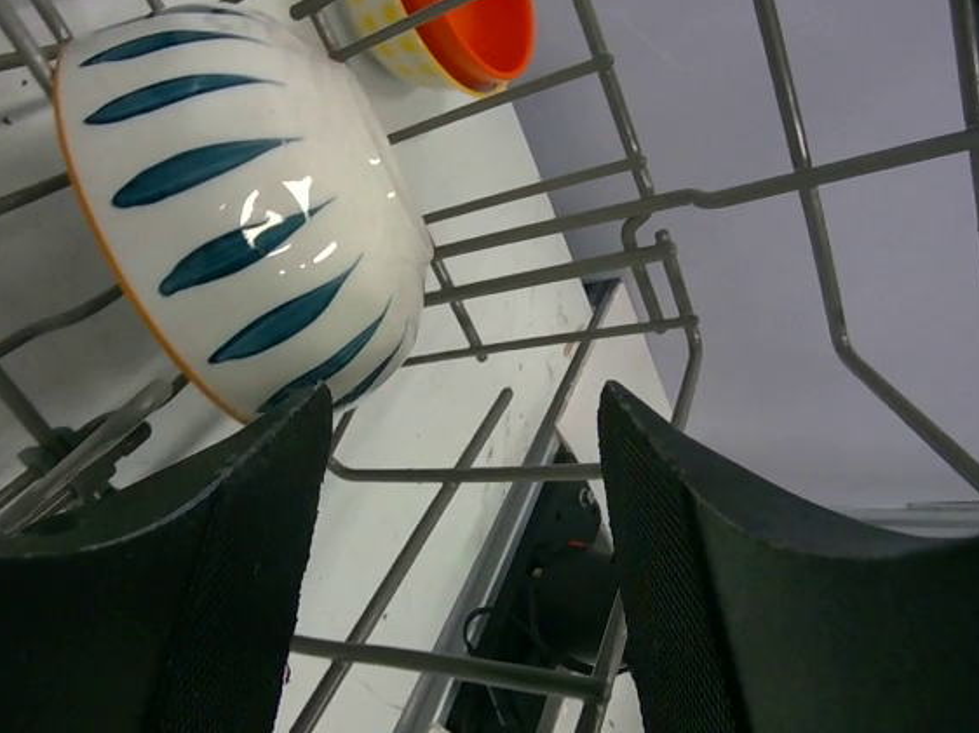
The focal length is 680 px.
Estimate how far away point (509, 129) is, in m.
0.50
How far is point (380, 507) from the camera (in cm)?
32.3
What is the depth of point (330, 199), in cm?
14.4
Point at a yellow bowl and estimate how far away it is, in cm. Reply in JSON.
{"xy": [373, 6], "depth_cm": 31.8}
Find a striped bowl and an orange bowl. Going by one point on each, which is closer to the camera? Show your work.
Striped bowl: at (258, 223), depth ≈ 13.4 cm
Orange bowl: at (493, 35), depth ≈ 38.5 cm
Comparison: 13.4 < 38.5
Answer: striped bowl
